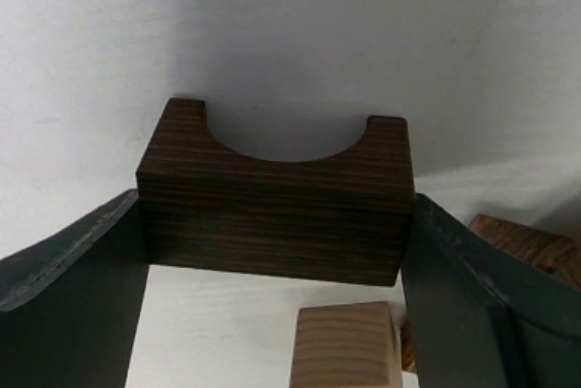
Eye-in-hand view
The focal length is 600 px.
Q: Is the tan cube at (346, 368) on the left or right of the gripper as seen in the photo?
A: right
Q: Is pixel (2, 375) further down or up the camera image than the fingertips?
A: down
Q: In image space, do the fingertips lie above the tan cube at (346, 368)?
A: yes
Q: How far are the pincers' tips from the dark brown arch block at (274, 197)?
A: 22 millimetres
